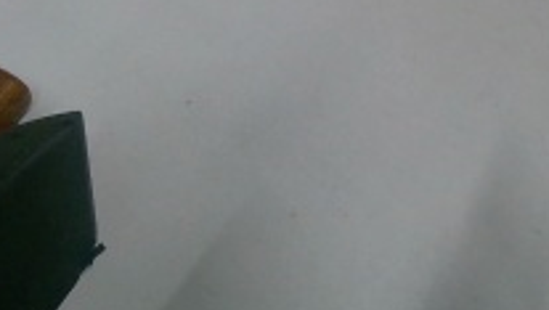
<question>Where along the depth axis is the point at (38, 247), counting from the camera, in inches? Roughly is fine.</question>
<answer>3 in</answer>
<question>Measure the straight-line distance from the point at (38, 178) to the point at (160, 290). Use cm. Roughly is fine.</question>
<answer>5 cm</answer>
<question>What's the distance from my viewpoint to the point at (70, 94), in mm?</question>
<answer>148 mm</answer>
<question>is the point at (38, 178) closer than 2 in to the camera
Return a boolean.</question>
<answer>false</answer>
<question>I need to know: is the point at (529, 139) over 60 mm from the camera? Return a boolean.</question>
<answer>true</answer>
